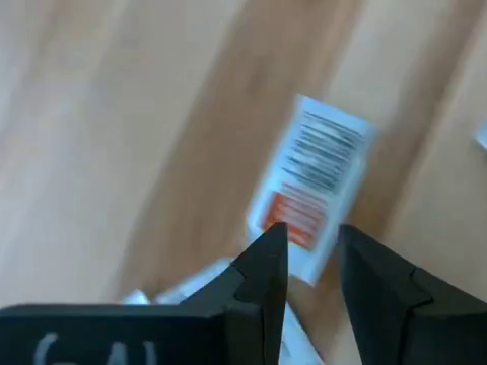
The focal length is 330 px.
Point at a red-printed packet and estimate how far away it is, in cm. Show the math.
Position in the image: (309, 185)
Opposite edges: (268, 172), (350, 207)
Apparent size = sqrt((350 - 268)^2 + (207 - 172)^2) = 89 px
Real size: about 3.3 cm
Depth = focal length * real size / apparent size = 330 * 3.3 / 89 = 12.2 cm
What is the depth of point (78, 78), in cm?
13.2
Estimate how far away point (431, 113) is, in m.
0.121
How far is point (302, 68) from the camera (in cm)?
12.6
